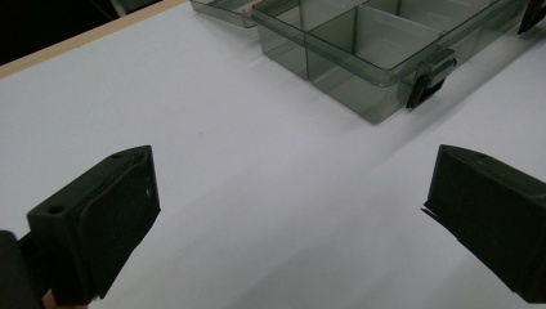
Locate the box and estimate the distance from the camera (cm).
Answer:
(359, 71), 15.4 cm

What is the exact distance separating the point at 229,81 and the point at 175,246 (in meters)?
0.137

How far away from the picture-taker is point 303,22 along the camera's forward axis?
0.249 meters

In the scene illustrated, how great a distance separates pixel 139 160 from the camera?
0.079m

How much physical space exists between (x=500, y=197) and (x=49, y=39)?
6.106 ft

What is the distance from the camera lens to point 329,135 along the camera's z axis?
0.177 meters

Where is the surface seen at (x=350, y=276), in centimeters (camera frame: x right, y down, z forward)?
(3.5, 5.4, 12.4)

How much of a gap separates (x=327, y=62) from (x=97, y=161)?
170 mm

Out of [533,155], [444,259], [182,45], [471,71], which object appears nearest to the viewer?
[444,259]

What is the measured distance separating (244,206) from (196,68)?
0.151m

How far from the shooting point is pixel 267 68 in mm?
232

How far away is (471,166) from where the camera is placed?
7.0 centimetres

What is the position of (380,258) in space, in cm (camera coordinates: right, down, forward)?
(4.9, 4.7, 12.6)

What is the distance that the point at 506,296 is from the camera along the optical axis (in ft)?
0.361

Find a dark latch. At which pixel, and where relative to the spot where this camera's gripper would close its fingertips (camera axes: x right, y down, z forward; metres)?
[428, 80], offset (0.078, -0.044, 0.045)

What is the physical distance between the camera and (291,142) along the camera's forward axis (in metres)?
0.178

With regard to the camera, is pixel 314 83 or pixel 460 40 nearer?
pixel 460 40

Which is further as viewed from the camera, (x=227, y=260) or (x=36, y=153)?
(x=36, y=153)

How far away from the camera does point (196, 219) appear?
153 mm
